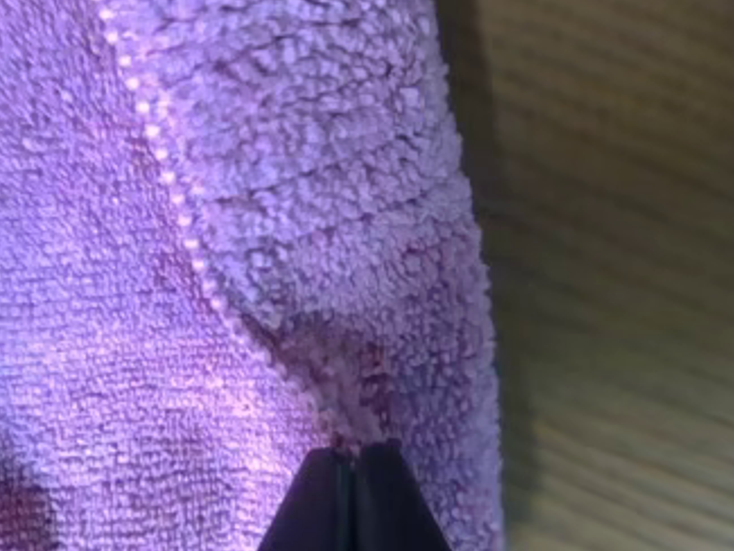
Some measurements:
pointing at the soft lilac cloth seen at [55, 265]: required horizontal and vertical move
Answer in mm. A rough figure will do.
Left by 41 millimeters and up by 24 millimeters.
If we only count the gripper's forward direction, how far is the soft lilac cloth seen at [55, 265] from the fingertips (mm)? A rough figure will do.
22 millimeters.
